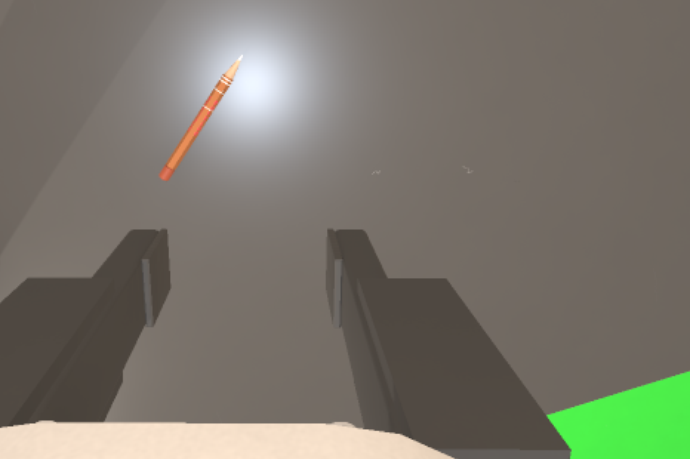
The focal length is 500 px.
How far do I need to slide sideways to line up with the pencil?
left by 48 mm

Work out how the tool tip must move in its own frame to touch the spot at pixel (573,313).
right by 248 mm; down by 142 mm; forward by 219 mm

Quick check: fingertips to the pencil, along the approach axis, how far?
around 214 mm

